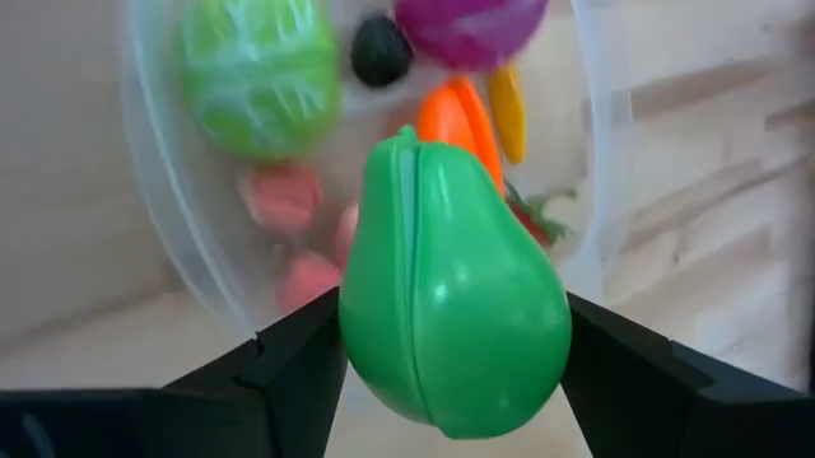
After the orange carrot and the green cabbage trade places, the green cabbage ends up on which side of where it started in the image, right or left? right
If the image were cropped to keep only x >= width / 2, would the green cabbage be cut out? yes
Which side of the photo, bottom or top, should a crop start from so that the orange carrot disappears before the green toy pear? top
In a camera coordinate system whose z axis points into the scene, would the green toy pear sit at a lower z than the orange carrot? yes
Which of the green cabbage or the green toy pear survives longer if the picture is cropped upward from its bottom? the green cabbage
